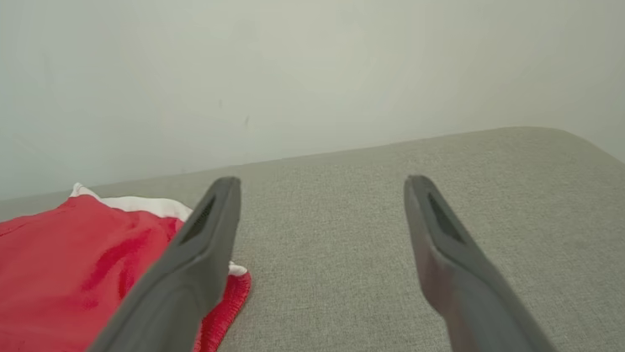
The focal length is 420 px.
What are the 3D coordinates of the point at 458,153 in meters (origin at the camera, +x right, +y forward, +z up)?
(0.157, 0.438, 0.024)

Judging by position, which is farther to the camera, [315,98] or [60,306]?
[315,98]

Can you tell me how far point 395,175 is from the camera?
0.410 meters

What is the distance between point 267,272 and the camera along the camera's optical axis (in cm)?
31.2

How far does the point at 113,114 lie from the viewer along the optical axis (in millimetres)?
618

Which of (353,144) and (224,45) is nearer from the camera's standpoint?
(224,45)

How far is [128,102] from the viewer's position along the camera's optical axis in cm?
60.7

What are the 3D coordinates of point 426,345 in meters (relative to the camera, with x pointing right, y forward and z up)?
(0.067, 0.248, -0.099)

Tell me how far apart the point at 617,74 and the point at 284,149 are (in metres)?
0.521

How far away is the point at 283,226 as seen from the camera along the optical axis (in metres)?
0.357

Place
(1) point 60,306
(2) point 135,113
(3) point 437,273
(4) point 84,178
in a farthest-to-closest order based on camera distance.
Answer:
(4) point 84,178, (2) point 135,113, (1) point 60,306, (3) point 437,273

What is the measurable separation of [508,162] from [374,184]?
0.141m

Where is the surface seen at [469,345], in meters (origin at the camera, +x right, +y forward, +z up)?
(0.026, 0.070, -0.028)

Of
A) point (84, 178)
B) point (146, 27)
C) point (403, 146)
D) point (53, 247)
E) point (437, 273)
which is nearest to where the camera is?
point (437, 273)

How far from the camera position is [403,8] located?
0.545 m

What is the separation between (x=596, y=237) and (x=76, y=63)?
645 millimetres

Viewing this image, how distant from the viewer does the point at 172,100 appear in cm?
60.8

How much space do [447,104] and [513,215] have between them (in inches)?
12.29

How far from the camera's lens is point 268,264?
1.043 feet

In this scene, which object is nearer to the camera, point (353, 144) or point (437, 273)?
point (437, 273)

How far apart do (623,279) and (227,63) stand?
20.00 inches

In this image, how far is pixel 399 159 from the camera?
44.4 cm

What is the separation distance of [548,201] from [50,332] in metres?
0.382
